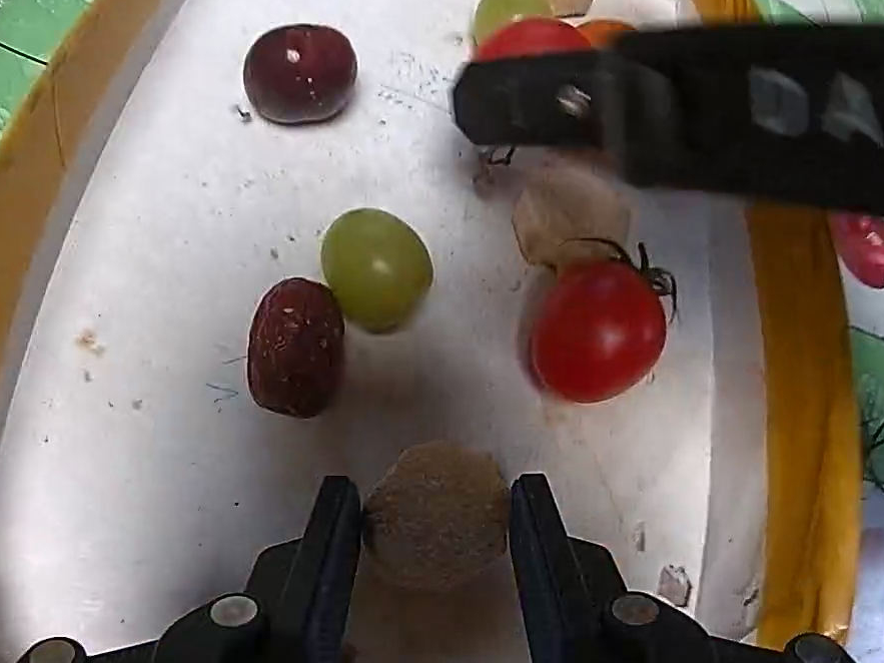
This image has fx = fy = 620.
(1) How far should the jaws open to grab the red tomato at pixel (599, 335) in metres?
Solution: 0.030 m.
(2) Estimate the distance from the camera to the red tomato at pixel (599, 335). Give it in metres.
Solution: 0.134 m.
